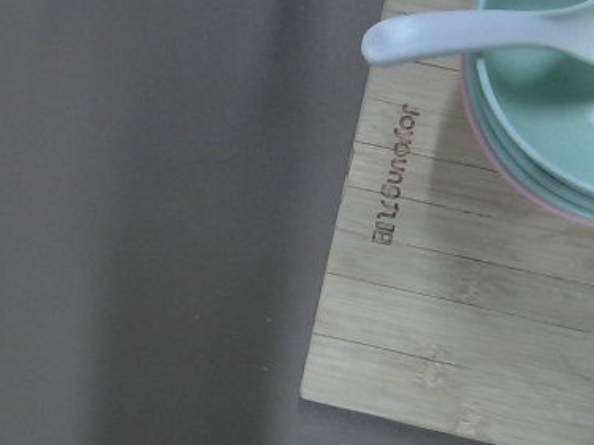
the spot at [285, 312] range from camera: 38 cm.
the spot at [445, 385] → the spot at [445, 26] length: 18 cm.
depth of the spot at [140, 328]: 38 cm.
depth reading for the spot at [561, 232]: 36 cm.
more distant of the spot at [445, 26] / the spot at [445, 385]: The spot at [445, 385].
